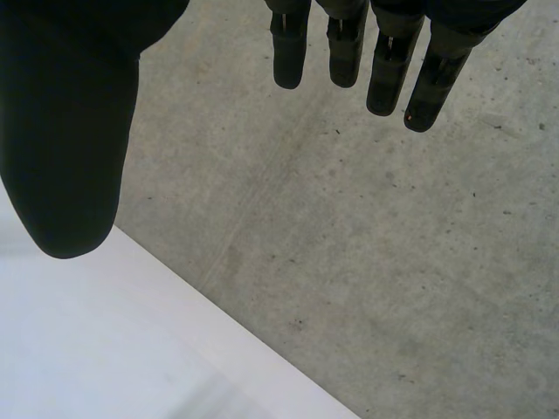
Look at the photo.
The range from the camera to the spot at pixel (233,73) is 722 mm.
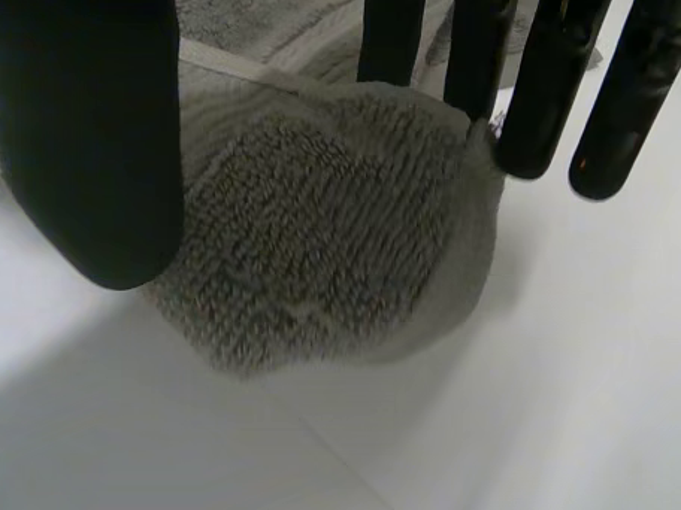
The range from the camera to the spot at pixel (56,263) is 147 mm.
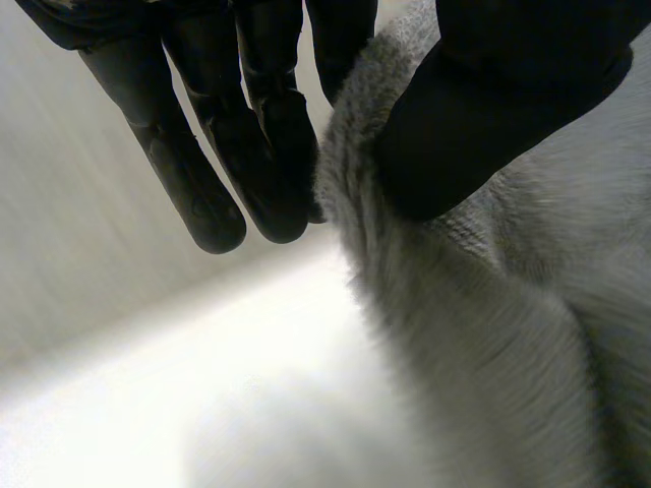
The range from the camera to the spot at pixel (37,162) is 474 mm.
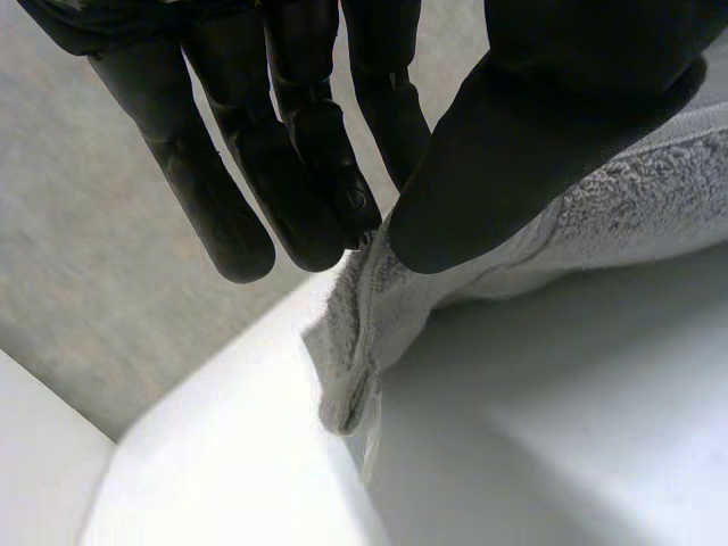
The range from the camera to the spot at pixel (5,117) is 532 mm.
